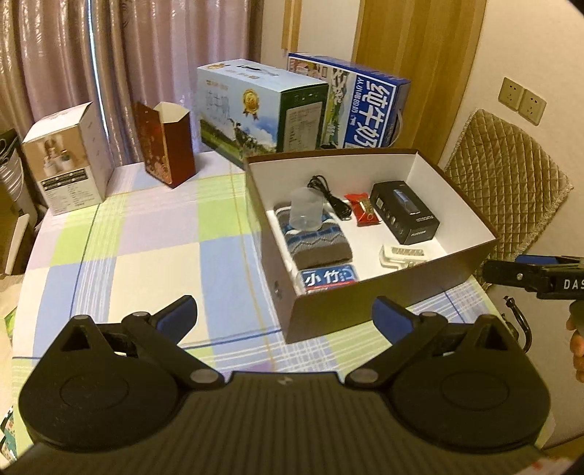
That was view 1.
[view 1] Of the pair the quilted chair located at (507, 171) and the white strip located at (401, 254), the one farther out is the quilted chair.
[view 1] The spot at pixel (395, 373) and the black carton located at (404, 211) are four hundred thirty-seven millimetres apart.
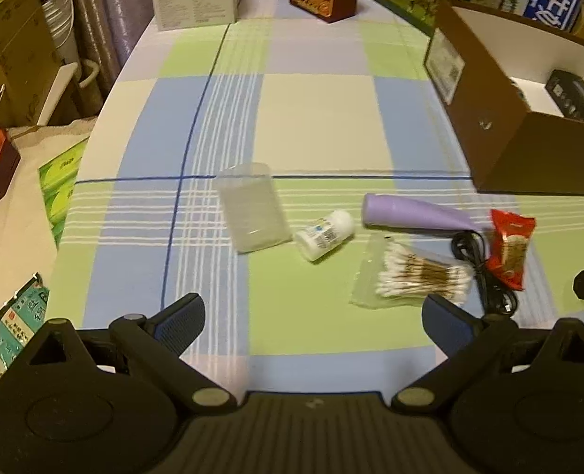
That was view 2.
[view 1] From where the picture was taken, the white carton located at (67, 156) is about three hundred sixty-six millimetres away.
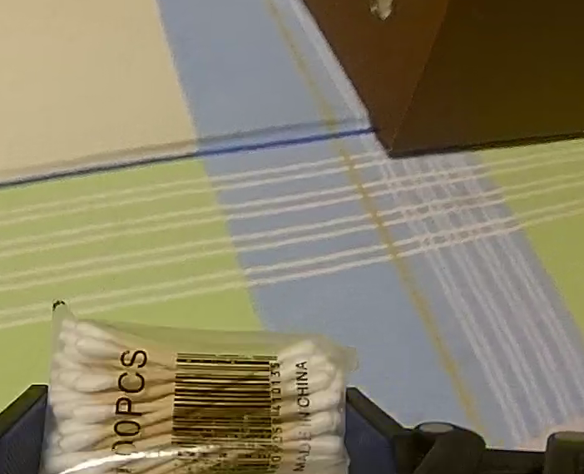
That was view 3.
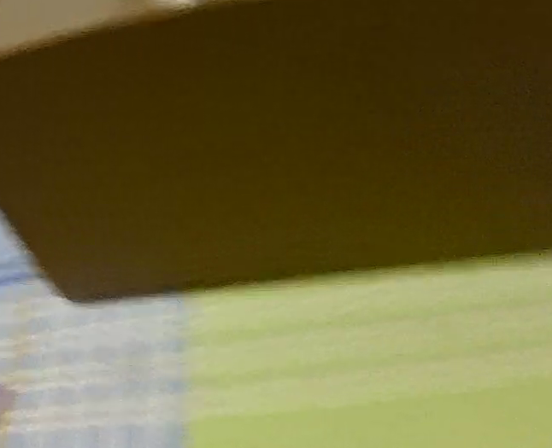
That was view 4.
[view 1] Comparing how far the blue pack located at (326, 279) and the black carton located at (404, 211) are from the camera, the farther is the black carton.
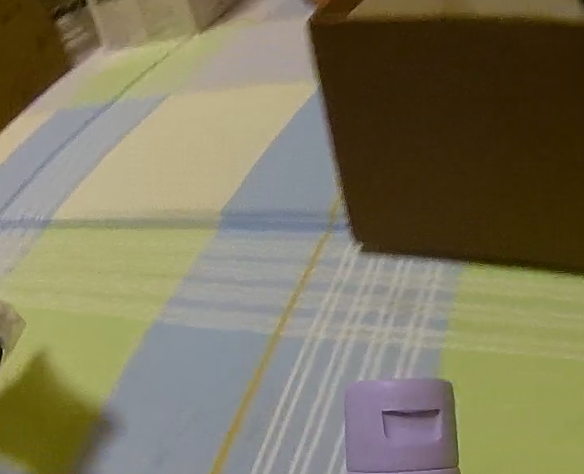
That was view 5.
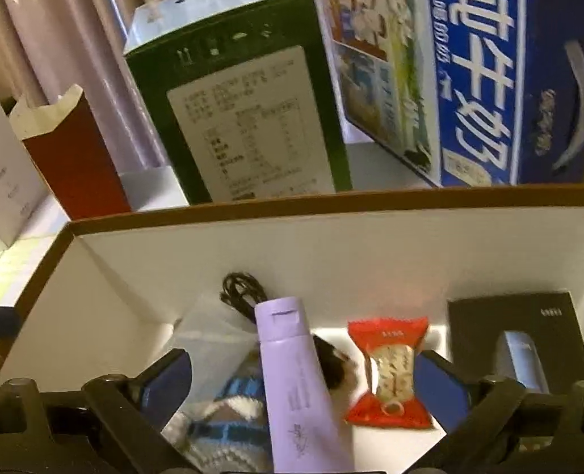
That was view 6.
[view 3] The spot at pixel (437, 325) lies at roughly two hundred sixty-three millimetres from the camera.
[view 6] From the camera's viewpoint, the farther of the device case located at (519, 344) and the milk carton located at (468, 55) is the milk carton.
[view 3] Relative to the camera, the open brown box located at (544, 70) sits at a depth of two hundred ninety-one millimetres.
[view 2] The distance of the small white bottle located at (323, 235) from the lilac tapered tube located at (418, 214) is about ninety millimetres.
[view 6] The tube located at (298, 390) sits two hundred twenty millimetres from the camera.
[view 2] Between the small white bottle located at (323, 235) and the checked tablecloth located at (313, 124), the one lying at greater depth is the checked tablecloth.
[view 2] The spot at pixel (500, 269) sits two hundred seventy-eight millimetres from the camera.
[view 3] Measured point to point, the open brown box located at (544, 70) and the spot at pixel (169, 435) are two hundred fifty-eight millimetres apart.
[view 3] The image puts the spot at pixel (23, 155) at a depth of two hundred seventy-five millimetres.
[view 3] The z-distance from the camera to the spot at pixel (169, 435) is one hundred twenty-nine millimetres.
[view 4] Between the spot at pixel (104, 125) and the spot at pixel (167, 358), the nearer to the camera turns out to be the spot at pixel (104, 125).
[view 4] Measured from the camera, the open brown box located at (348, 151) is one hundred ninety-six millimetres away.
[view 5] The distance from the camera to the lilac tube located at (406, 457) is one hundred nineteen millimetres.
